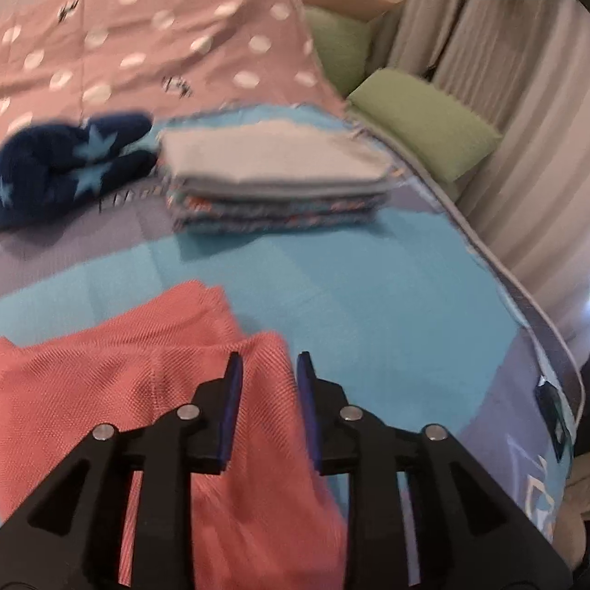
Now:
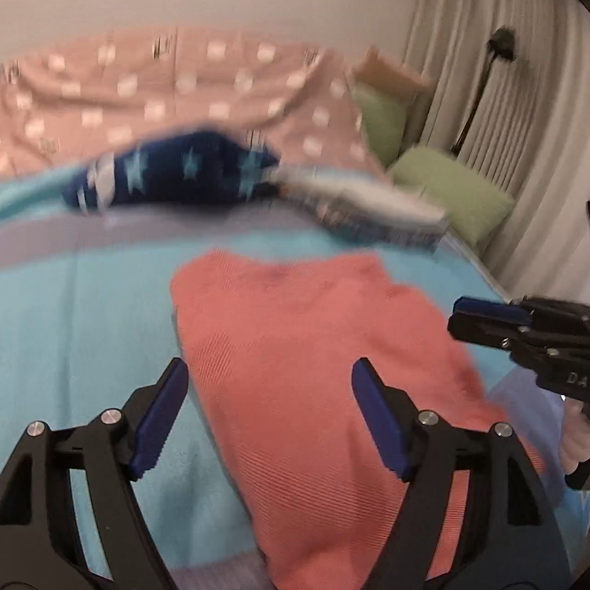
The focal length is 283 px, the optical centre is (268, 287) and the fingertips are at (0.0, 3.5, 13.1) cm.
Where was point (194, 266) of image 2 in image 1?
out of view
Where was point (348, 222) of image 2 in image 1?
[205, 215]
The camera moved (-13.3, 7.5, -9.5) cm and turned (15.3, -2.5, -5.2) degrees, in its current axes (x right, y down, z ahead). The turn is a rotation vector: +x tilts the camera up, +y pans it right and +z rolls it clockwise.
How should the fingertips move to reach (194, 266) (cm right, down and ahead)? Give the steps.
In image 1: out of view, so can't triangulate
Depth ≈ 20.9 cm
Right of the camera ≈ -5.7 cm
Down from the camera ≈ -1.5 cm
Offset = (right, down, depth) − fingertips = (-5.7, -1.5, 20.9) − (0.0, 3.5, 13.1) = (-5.7, -5.0, 7.8) cm
Is that point where the fingertips would close? no
